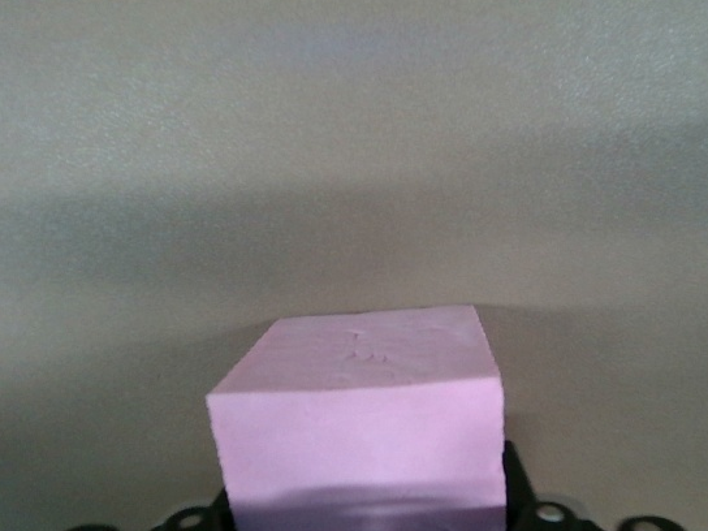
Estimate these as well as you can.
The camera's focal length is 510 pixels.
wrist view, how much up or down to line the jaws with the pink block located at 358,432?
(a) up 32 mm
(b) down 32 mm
a
